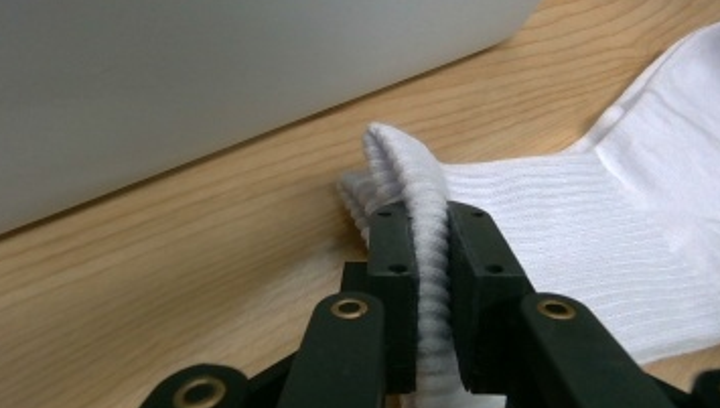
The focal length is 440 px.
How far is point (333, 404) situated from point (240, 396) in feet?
0.041

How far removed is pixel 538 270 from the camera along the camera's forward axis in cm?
18.9

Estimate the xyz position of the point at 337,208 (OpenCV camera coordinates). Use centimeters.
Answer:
(-1.0, 0.2, 19.6)

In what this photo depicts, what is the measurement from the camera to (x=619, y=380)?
0.175 feet

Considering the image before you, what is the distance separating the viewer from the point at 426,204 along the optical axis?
0.110 meters

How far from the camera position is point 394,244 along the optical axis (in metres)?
0.089

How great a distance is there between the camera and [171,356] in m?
0.149

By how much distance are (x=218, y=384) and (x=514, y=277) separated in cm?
5.0

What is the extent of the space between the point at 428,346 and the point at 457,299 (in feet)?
0.038

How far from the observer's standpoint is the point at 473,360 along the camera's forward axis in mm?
78

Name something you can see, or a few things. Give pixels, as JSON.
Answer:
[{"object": "sock", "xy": [664, 206]}]

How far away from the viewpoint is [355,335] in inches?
2.53

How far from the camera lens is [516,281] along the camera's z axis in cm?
7.5

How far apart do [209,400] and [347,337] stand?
0.064 ft

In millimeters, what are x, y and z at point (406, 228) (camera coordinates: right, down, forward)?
(10, 5, 96)
